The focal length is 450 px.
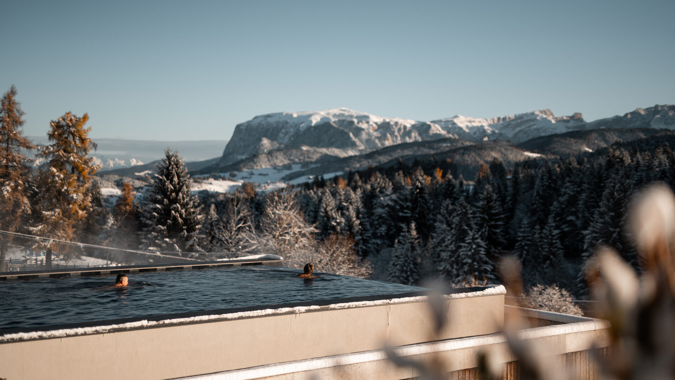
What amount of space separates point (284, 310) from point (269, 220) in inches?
1256

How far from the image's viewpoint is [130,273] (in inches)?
505

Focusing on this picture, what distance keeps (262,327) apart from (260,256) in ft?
30.4

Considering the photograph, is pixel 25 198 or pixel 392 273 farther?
pixel 392 273

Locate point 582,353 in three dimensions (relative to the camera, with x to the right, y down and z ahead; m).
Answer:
(4.30, 2.86, 7.94)

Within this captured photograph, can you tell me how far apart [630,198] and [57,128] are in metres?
47.2

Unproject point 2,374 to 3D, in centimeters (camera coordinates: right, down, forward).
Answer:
(-396, 219, 536)

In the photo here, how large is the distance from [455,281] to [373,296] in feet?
127

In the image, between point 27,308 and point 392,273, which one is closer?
point 27,308

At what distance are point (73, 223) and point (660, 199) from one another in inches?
1346

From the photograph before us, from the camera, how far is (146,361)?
6.06 m

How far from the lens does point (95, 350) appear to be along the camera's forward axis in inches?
229

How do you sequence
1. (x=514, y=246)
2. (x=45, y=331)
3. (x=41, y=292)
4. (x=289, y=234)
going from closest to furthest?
(x=45, y=331) < (x=41, y=292) < (x=289, y=234) < (x=514, y=246)

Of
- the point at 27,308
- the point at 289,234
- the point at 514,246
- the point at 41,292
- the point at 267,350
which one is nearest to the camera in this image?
the point at 267,350

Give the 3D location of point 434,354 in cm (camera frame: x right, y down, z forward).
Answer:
(30, 50, 138)

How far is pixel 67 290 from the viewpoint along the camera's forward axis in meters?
9.84

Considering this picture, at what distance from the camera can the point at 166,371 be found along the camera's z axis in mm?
6176

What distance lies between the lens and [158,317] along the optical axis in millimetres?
6266

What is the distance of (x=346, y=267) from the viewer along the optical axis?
3725 centimetres

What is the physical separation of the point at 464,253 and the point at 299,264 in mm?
19377

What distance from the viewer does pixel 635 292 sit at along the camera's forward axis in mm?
1011

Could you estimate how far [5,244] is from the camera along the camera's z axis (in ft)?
91.4

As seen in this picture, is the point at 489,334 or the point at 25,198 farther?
the point at 25,198
